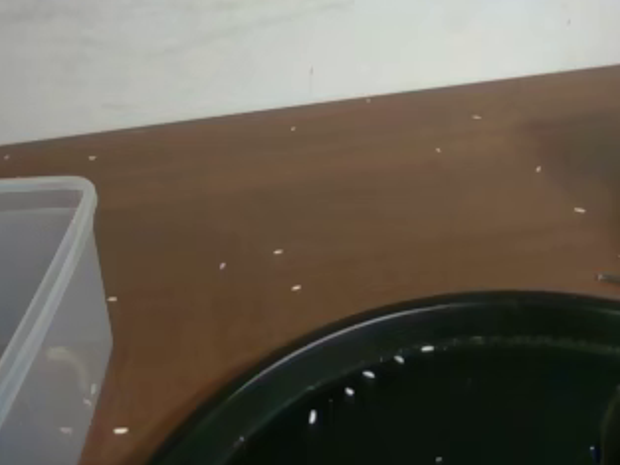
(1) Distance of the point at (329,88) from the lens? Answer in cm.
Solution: Roughly 63 centimetres.
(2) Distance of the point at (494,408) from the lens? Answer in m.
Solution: Depth: 0.31 metres.
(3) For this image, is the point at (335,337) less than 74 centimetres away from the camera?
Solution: Yes
